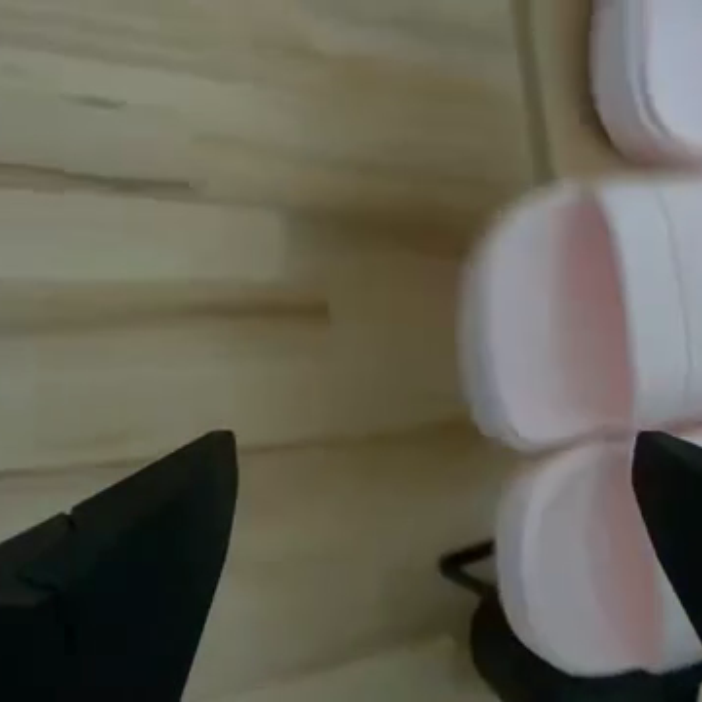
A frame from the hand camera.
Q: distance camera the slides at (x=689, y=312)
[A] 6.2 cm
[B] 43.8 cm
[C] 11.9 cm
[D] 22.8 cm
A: [D] 22.8 cm
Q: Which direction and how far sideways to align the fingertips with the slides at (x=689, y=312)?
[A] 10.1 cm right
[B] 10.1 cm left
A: [A] 10.1 cm right
